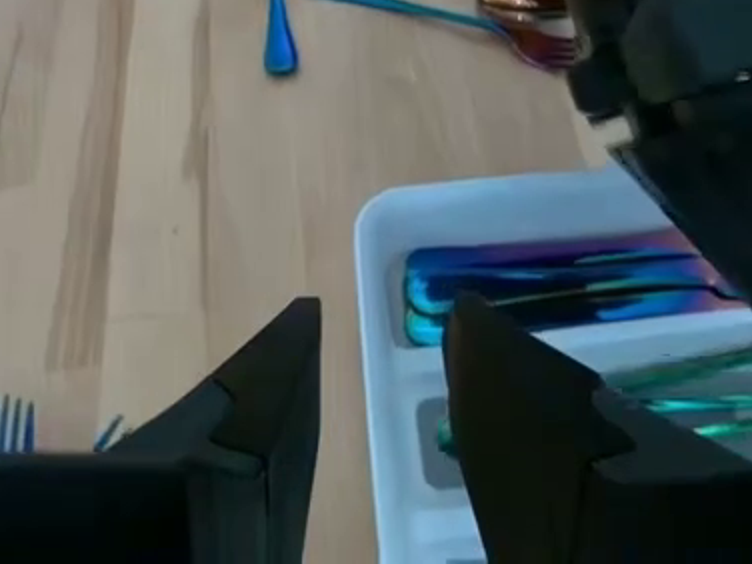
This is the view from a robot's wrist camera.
**To slip past the smooth white plastic tray at (533,207) without contact, should the gripper travel along the left or right part of the frame? Answer in JSON.**
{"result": "left"}

**If the image were cropped to keep only x < width / 2, would the part of the smooth white plastic tray at (533,207) be cut out? Answer in JSON.**
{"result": "yes"}

**To nudge the spoon at (547,51) with the gripper, which way should the gripper head, left or right, from the camera's view? Answer in JSON.**
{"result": "right"}

